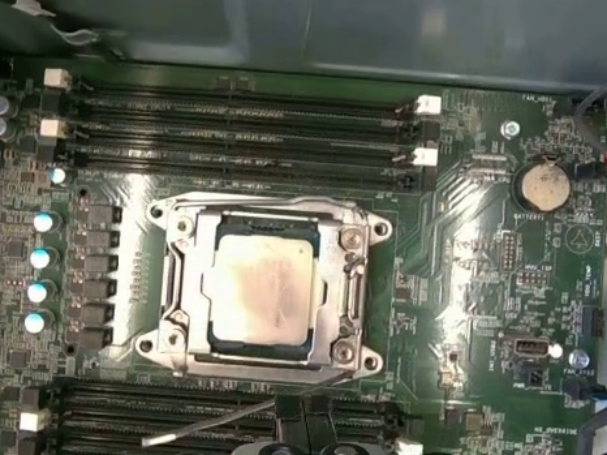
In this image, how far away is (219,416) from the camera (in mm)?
210

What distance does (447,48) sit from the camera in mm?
186

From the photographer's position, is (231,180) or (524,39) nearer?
(524,39)

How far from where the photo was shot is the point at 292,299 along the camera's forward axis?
0.208 m

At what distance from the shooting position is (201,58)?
0.212m

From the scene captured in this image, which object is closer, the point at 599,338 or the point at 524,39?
the point at 524,39

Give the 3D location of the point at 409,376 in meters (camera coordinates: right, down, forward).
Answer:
(0.044, 0.062, 0.219)

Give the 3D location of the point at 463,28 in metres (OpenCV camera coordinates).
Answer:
(0.051, -0.064, 0.167)

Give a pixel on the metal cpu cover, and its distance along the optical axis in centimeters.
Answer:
(186,279), 20.8 centimeters

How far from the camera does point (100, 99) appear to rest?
209mm

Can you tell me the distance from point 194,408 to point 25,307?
0.271 ft

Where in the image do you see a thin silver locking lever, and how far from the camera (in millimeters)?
[211, 425], 209 millimeters

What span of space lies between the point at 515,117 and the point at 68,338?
20.9 centimetres

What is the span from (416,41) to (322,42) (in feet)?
0.108

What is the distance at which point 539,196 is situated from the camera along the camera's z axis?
21.7 cm

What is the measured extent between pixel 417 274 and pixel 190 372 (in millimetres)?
102

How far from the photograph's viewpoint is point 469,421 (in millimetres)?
219

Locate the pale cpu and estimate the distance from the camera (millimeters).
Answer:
[266, 287], 207 millimeters

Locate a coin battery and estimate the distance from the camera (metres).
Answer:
[541, 184], 0.217 metres

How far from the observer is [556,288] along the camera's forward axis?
0.733 ft
